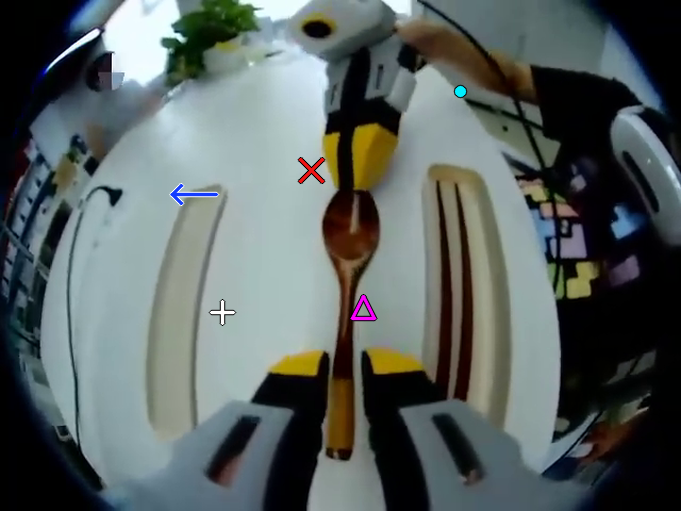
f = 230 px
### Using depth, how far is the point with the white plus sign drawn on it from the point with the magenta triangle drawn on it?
Approximately 9.8 centimeters

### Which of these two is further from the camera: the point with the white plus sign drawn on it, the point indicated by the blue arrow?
The point indicated by the blue arrow

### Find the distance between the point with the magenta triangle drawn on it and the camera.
Approximately 13.4 centimeters

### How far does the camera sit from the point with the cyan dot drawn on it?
Approximately 157.7 centimeters

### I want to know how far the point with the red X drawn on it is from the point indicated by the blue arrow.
Approximately 17.8 centimeters

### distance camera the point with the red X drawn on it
Approximately 19.3 centimeters

